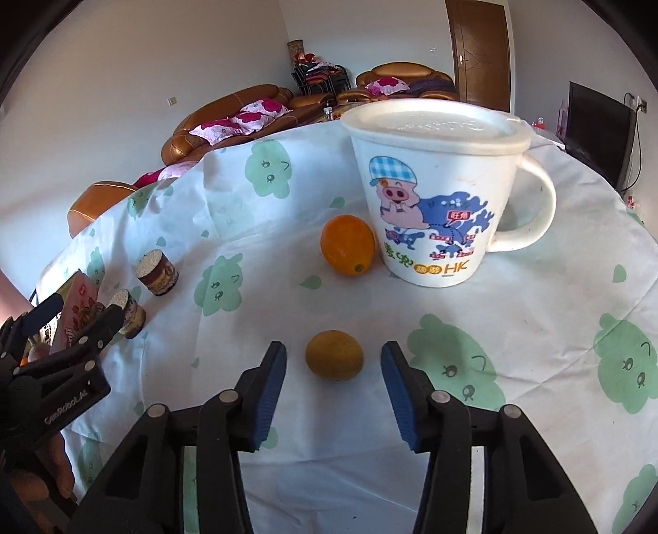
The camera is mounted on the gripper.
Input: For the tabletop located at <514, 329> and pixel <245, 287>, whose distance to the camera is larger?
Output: pixel <245, 287>
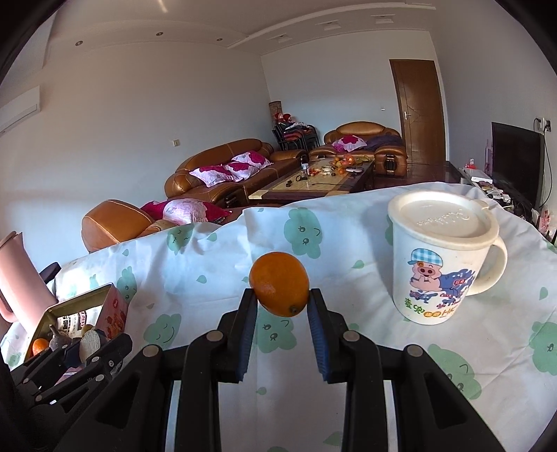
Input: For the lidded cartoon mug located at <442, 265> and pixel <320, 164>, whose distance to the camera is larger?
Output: pixel <320, 164>
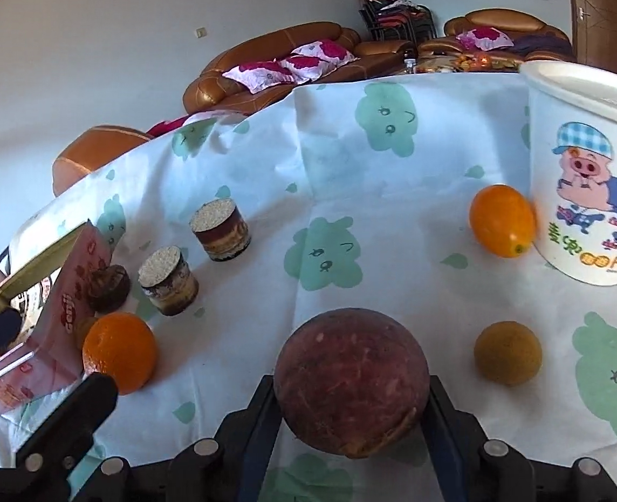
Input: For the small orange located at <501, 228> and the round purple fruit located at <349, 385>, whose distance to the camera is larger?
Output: the small orange
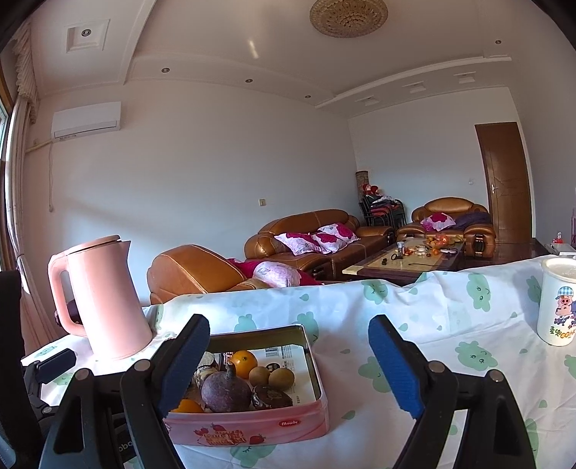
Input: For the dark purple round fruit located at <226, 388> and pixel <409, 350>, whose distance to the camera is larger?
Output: the dark purple round fruit located at <226, 388>
